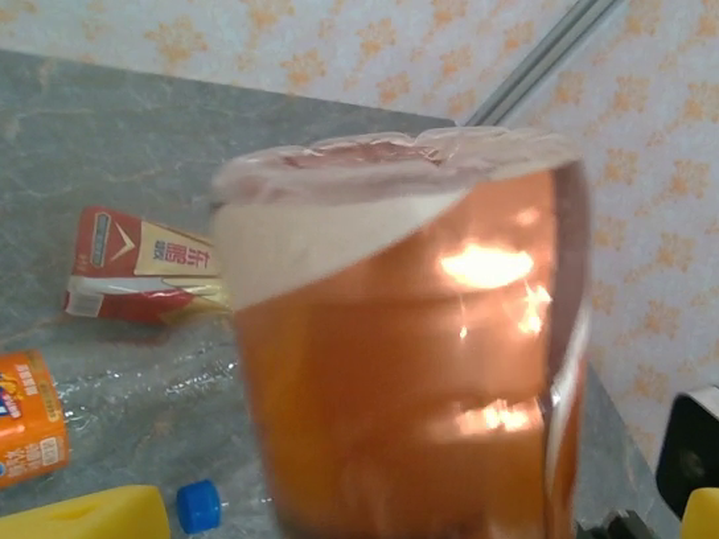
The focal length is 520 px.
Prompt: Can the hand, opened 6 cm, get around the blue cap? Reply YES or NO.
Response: YES

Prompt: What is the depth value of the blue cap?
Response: 31.5 cm, roughly.

